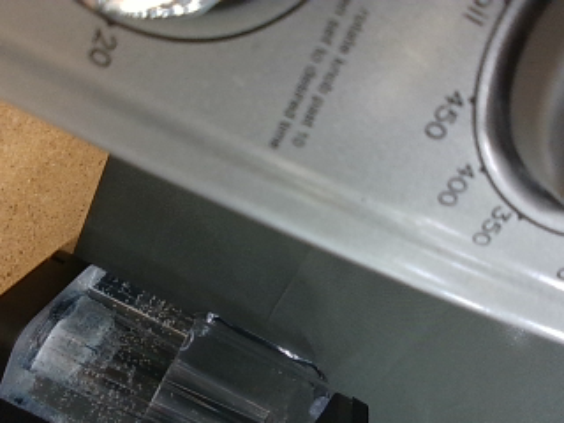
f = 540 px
Given the spot at [251, 326] and the spot at [333, 14], return the one farther from the camera. Answer in a sentence. The spot at [251, 326] is more distant.
How far into the scene is the spot at [268, 252], counting from the camera? (in centimeters) Round it. Tell me briefly. Maybe 48 cm.
Depth to the spot at [459, 293], please. (in centimeters) Round it. Tell me briefly. Around 8 cm.
camera to the spot at [14, 64] distance pls
(in centimeters) Round it. Answer in a sentence. That's 7 cm.
Tell me how far into the scene the spot at [540, 392] sits, measured from the camera. (in centimeters) Round it. Answer in a sentence. The camera is 48 cm from the spot at [540, 392].
Is it more than 11 cm from the camera to the spot at [471, 286]? (yes/no) no
